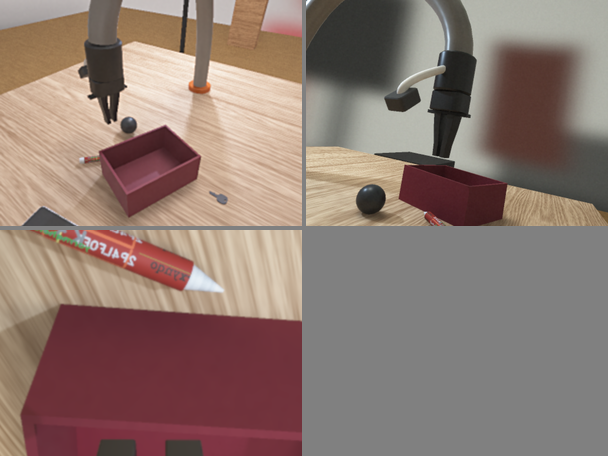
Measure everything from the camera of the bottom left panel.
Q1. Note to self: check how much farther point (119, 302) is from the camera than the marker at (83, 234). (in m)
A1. 0.04m.

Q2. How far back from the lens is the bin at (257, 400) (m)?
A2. 0.19m.

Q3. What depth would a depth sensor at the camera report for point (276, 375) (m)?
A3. 0.21m.

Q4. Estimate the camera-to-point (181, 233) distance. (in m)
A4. 0.21m.

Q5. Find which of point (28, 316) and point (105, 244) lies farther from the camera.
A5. Point (28, 316).

